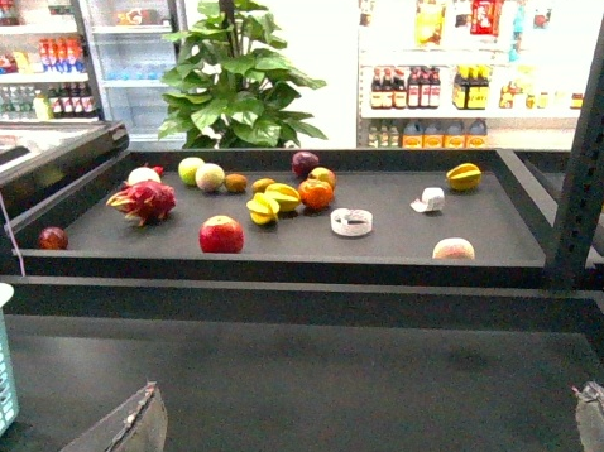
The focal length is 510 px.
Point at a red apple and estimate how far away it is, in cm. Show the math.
Pixel: (221, 235)
Opposite edges: (200, 233), (243, 233)
Size in the image = 243 - 200 = 43 px
Actual size ≈ 8.8 cm
Depth = focal length × actual size / size in the image = 510 × 8.8 / 43 = 104.4 cm
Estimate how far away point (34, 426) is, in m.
0.66
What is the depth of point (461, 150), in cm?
150.3
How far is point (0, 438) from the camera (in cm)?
64.3
